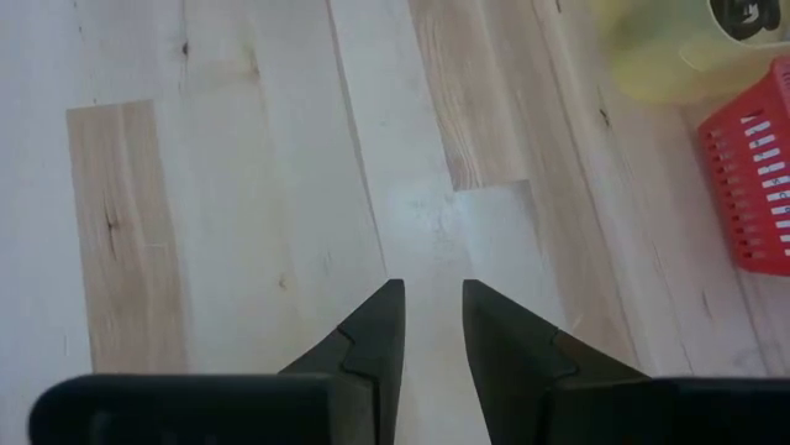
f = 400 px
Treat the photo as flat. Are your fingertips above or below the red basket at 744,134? The fingertips appear below the red basket at 744,134 in the photo.
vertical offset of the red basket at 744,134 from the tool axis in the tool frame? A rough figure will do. Up: 1 inch.
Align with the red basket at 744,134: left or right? Right.
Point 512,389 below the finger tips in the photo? Yes.
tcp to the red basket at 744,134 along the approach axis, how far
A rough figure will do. About 4 inches.
